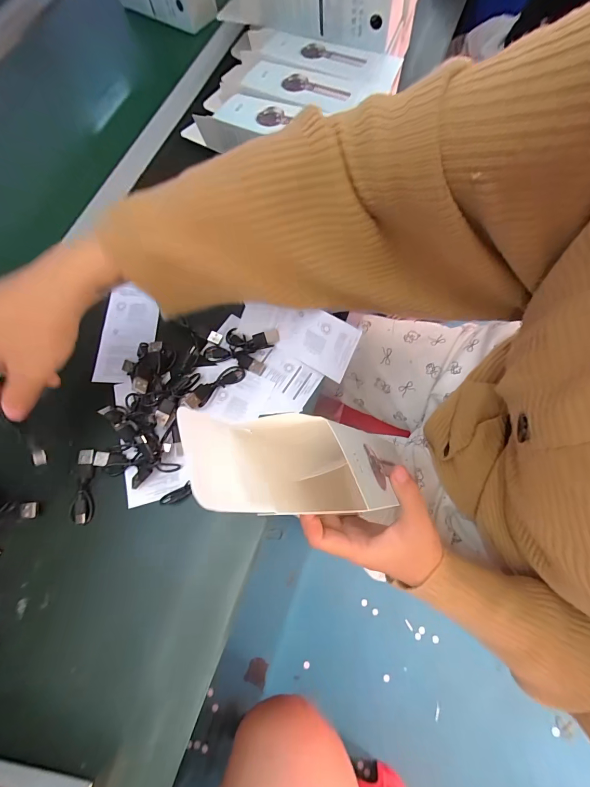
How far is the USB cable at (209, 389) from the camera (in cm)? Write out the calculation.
Edge pixels: (186, 405), (241, 368)
Actual span ≈ 6.4 cm
Apparent span = √((241 − 186)² + (405 − 368)²) = 66 px
Focal length ≈ 340 px
Depth = focal length × actual span ÷ apparent span = 340 × 6.4 ÷ 66 = 33.0 cm
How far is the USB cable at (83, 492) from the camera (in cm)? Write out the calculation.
Edge pixels: (90, 450), (80, 525)
Actual span ≈ 6.8 cm
Apparent span = √((90 − 80)² + (525 − 450)²) = 76 px
Depth = focal length × actual span ÷ apparent span = 340 × 6.8 ÷ 76 = 30.4 cm
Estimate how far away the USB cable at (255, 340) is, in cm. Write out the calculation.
Edge pixels: (225, 339), (279, 339)
Actual span ≈ 5.4 cm
Apparent span = 279 − 225 = 54 px
Depth = focal length × actual span ÷ apparent span = 340 × 5.4 ÷ 54 = 34.0 cm
